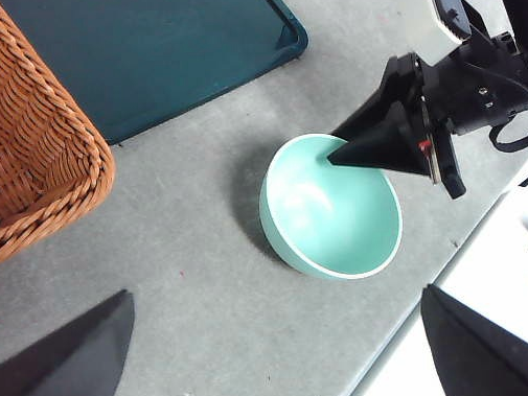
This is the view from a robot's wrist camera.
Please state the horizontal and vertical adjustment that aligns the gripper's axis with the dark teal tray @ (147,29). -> left: 11.7 centimeters / up: 5.4 centimeters
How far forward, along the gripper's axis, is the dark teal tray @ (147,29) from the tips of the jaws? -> 33.5 centimeters
